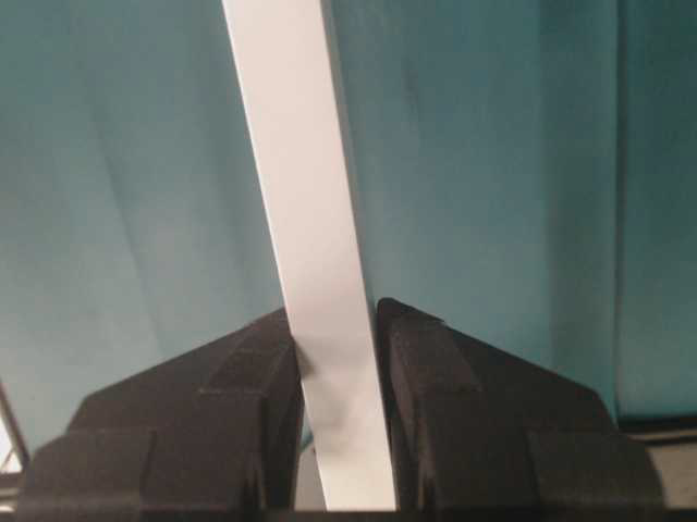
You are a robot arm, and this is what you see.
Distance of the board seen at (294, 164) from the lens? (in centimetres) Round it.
12
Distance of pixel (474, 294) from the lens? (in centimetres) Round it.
50
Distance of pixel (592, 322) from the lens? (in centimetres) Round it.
49
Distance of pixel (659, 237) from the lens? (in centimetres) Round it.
47
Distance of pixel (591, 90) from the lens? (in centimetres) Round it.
44
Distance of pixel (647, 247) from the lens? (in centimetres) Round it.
47
